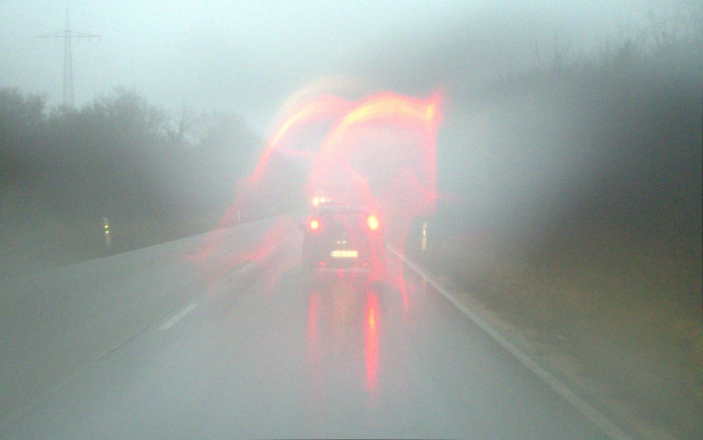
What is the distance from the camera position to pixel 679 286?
25289 mm

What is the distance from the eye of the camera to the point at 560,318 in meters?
16.1

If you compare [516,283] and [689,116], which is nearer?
[516,283]

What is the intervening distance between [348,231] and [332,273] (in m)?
0.85

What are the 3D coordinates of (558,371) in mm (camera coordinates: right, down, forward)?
(1947, 1431, 11635)

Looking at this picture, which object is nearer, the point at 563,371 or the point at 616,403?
the point at 616,403

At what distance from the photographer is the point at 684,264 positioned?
81.7ft

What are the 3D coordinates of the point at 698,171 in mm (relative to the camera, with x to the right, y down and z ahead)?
(6913, -876, 24844)

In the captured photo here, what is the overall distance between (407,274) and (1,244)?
1511 cm

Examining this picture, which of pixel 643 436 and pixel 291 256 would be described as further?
pixel 291 256

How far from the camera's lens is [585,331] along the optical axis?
14.0 m

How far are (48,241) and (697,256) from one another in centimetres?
2163

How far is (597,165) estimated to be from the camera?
111 ft

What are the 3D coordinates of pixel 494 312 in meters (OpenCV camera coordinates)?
(2.08, 1.38, 18.00)

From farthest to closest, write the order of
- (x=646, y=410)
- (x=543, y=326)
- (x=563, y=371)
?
1. (x=543, y=326)
2. (x=563, y=371)
3. (x=646, y=410)

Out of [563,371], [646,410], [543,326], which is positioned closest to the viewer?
[646,410]

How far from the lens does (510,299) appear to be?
61.1 feet

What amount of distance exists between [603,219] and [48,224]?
18778mm

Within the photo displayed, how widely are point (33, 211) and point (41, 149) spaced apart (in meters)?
2.22

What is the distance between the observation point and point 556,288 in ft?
69.8

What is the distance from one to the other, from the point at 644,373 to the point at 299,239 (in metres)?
13.7

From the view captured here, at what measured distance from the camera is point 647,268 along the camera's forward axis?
27381mm

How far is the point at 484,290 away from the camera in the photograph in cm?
2092
